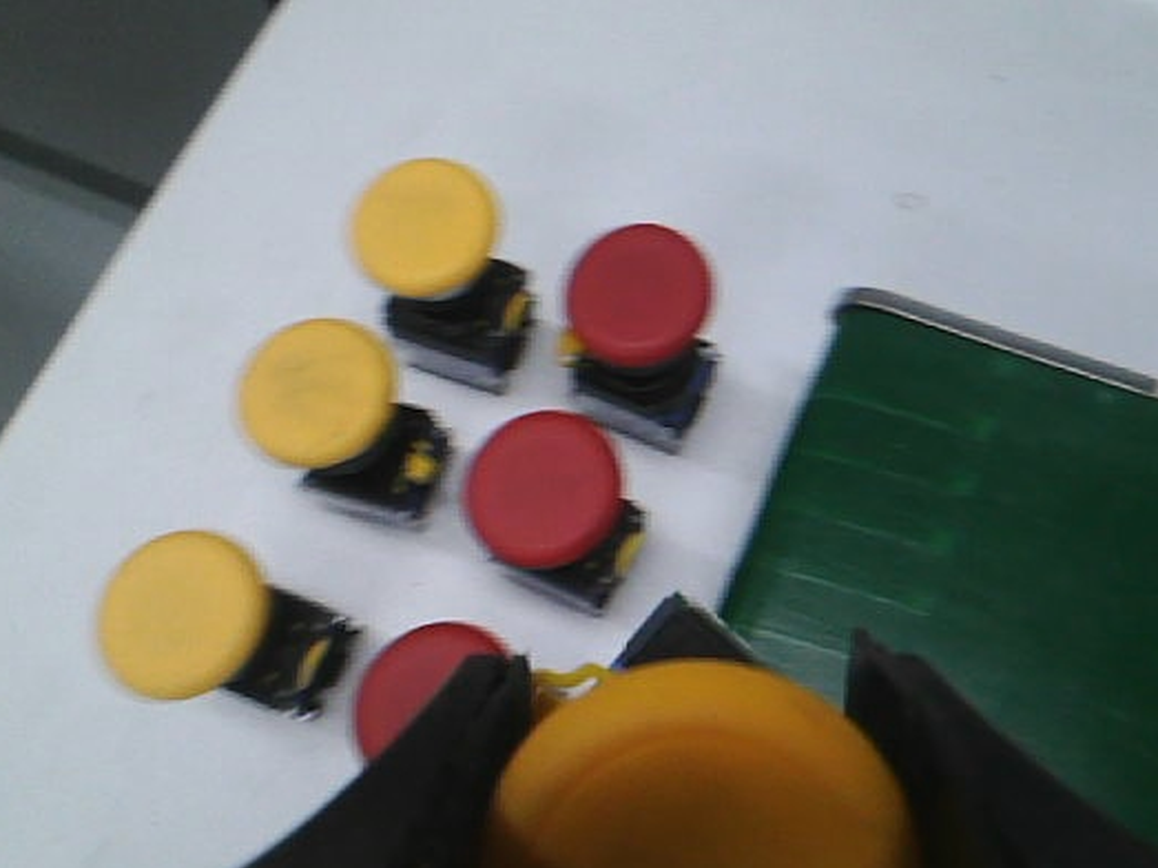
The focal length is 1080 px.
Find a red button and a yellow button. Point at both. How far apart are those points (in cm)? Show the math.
Red button: at (640, 284), depth ≈ 26.7 cm
Yellow button: at (187, 598), depth ≈ 24.8 cm
Gap across the image ≈ 12.7 cm
Depth gap = 26.7 - 24.8 = 1.9 cm
Total distance = sqrt(gap across the image^2 + depth gap^2) = sqrt(12.7^2 + 1.9^2) = 12.8 cm
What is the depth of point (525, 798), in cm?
9.6
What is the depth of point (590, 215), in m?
0.36
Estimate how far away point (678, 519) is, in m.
0.33
